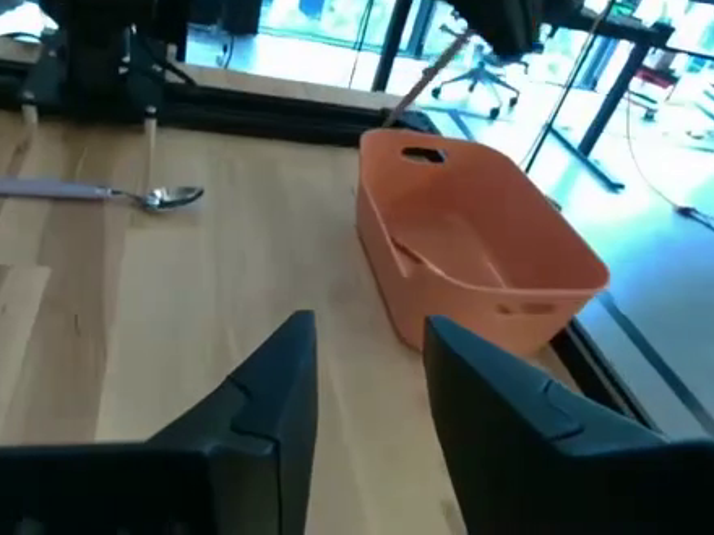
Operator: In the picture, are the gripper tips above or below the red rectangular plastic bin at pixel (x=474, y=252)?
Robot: The gripper tips appear below the red rectangular plastic bin at pixel (x=474, y=252) in the picture.
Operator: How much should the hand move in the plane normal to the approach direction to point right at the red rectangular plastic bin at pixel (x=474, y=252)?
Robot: The gripper should go 0.116 metres right and 0.120 metres down.
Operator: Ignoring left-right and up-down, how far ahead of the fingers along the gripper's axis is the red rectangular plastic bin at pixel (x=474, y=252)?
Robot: Looks like 0.350 metres.
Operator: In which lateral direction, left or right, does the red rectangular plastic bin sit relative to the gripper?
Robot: My answer: right.
